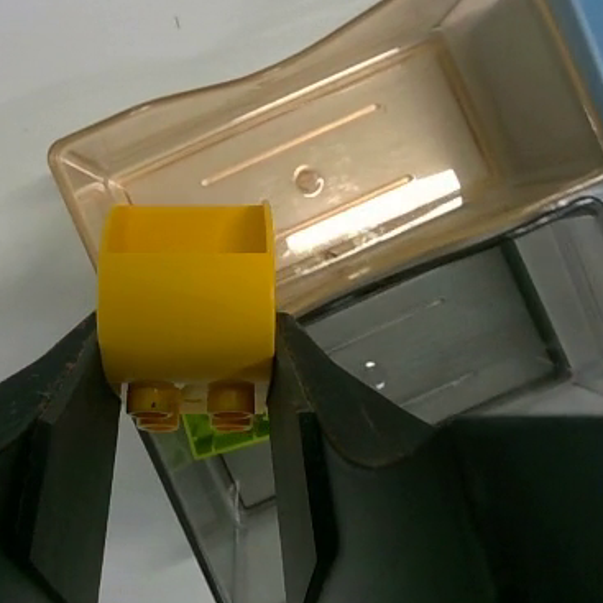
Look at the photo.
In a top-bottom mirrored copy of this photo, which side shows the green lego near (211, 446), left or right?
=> left
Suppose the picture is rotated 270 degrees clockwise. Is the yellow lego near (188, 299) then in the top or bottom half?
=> bottom
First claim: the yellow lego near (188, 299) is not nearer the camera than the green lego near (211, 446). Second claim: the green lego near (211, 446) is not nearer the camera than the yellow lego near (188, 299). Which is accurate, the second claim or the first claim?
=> the second claim
